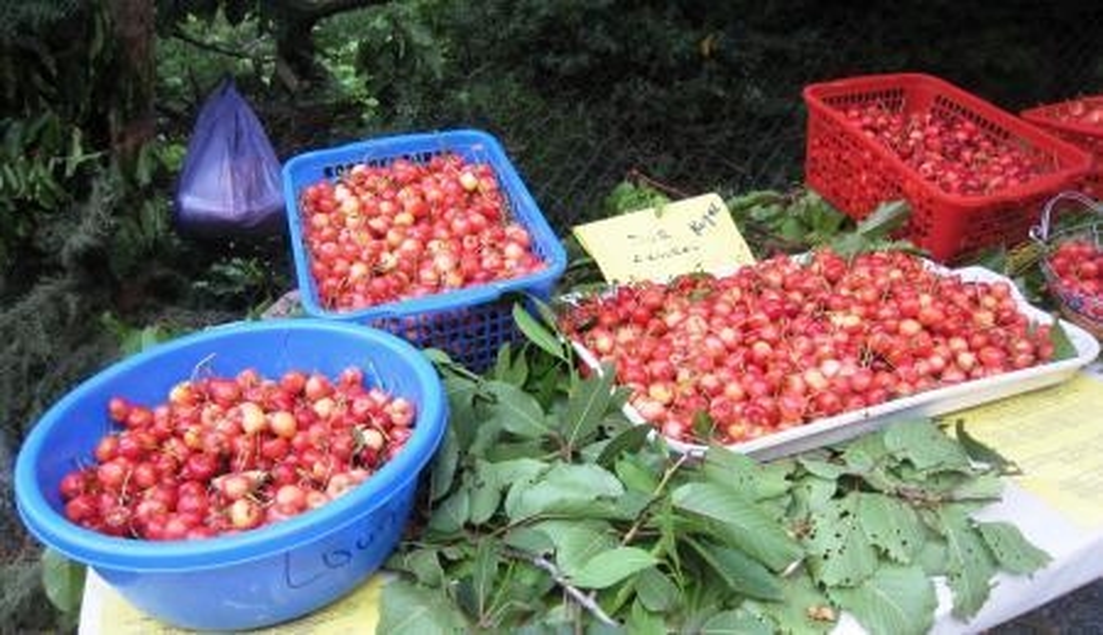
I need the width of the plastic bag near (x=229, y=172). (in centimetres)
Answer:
That'd be about 12.1cm.
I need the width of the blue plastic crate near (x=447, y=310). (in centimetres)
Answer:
That'd be about 27.4cm.
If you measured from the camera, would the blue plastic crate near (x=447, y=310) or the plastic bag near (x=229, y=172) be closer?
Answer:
Looks like the blue plastic crate.
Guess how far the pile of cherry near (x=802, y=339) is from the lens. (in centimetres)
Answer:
The depth is 141.2cm.
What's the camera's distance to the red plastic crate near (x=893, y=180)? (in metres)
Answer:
It's about 1.672m away.
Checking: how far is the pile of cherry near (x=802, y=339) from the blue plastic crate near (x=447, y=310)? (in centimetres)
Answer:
~34.5cm
